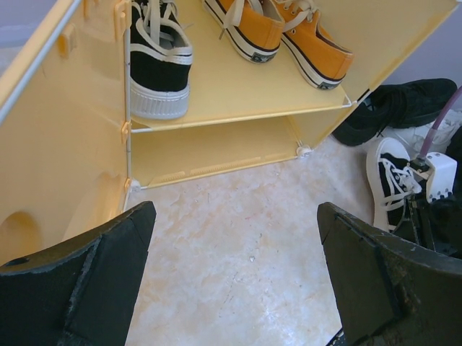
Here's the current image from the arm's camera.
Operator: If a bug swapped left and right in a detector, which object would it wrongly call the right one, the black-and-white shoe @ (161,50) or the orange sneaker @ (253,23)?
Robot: The black-and-white shoe.
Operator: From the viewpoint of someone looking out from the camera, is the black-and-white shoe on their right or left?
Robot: Left.
